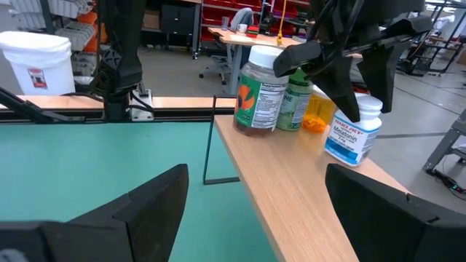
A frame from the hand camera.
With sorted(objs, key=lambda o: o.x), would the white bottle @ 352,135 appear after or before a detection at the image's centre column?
after

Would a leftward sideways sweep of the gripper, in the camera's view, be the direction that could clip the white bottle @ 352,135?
no

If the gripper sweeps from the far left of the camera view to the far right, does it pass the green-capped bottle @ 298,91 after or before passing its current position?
after

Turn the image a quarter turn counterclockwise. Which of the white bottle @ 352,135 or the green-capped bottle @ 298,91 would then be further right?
the white bottle

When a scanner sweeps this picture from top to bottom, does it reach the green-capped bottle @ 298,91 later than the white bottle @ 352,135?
no

